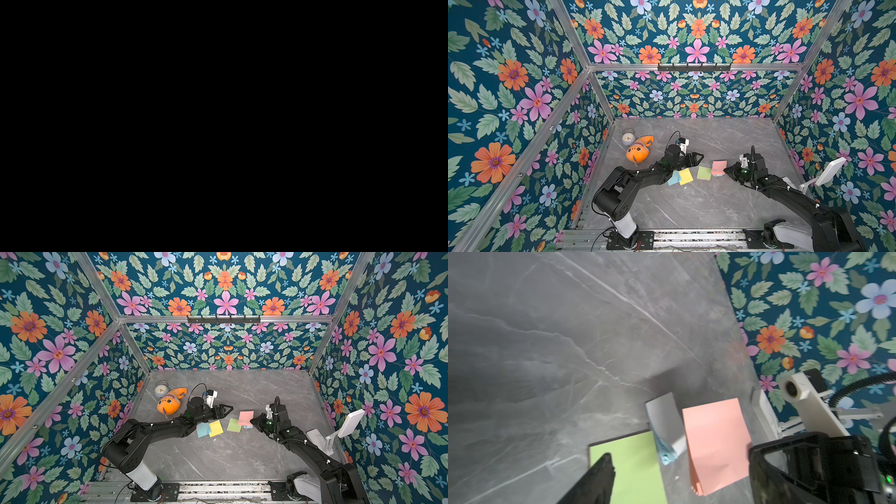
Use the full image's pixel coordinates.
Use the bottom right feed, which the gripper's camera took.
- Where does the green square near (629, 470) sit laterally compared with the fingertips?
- Looks like 0.057 metres left.
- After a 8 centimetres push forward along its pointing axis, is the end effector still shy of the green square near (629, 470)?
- No
